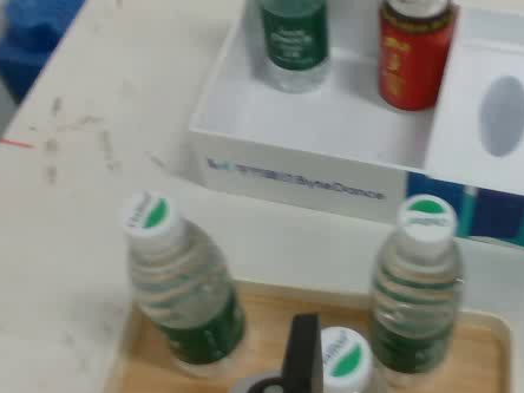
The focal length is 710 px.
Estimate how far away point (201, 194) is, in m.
0.631
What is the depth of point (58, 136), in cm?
66.3
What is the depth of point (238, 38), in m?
0.637
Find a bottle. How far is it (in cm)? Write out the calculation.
Pixel: (184, 292)
Endpoints: (135, 299), (224, 265)
Apparent span = √((224 − 135)² + (299 − 265)²) = 95 px
True span ≈ 5.6 cm
Depth = focal length × true span / apparent span = 710 × 5.6 / 95 = 41.9 cm
